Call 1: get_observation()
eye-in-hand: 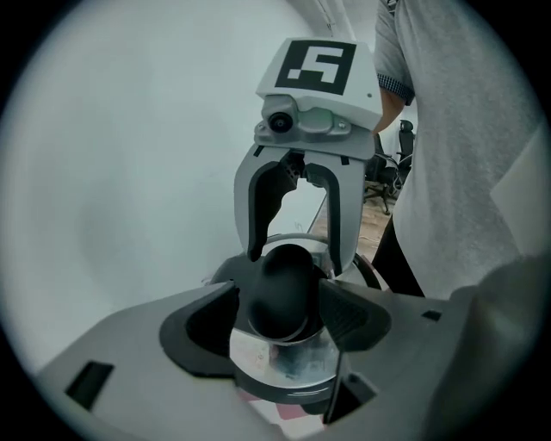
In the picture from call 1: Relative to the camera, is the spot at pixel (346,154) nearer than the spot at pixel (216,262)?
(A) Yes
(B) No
A
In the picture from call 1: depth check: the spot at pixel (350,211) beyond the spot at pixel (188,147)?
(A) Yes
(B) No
B
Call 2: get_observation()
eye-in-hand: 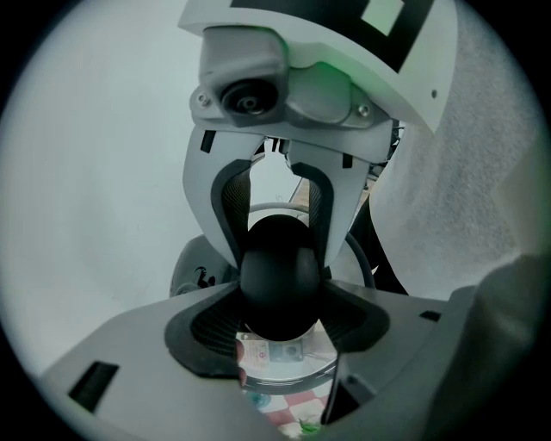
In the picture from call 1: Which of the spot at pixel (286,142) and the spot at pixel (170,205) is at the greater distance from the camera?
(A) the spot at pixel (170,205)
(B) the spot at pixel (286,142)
A
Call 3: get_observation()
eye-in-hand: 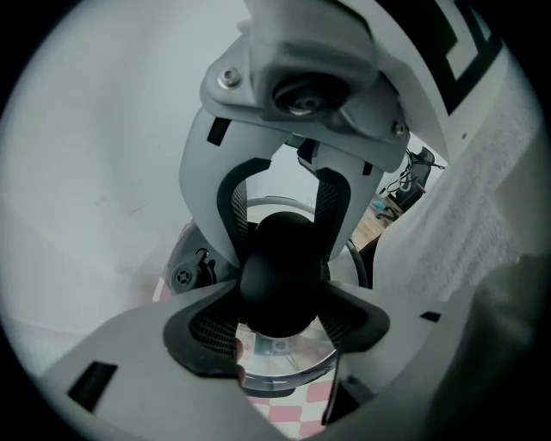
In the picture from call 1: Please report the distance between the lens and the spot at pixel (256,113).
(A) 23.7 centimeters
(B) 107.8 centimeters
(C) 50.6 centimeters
C
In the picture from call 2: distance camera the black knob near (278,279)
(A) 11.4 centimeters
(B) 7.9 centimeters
B
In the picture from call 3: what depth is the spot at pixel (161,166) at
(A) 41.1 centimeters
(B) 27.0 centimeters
B
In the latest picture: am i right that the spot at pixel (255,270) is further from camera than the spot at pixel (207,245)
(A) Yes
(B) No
B
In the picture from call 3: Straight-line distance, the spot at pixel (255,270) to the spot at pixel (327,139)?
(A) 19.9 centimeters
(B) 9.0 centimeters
B
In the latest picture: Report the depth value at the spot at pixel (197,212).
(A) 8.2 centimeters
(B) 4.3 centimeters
A
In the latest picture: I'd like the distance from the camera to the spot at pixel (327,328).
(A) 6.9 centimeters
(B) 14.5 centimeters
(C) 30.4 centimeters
A
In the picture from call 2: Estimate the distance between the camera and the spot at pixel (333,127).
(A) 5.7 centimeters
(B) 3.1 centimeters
A
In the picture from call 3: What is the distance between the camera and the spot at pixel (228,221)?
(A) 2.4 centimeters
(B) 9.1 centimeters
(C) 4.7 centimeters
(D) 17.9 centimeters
B
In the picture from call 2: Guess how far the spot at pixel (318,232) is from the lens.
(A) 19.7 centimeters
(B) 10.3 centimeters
B
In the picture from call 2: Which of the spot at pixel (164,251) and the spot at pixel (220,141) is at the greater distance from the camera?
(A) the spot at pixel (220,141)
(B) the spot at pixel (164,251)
B
